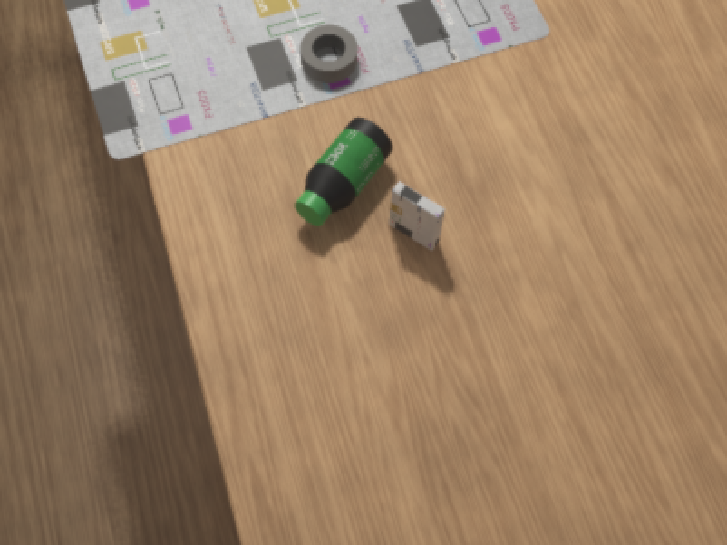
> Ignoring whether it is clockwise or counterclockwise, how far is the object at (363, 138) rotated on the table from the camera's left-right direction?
~56 deg.
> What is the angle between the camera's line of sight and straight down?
~26 deg.
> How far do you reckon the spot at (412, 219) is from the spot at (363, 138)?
~0.085 meters.
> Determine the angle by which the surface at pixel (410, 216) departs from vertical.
~0 deg.
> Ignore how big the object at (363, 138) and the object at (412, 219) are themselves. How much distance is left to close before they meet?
~0.033 meters.
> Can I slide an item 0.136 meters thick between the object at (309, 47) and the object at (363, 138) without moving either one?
No.
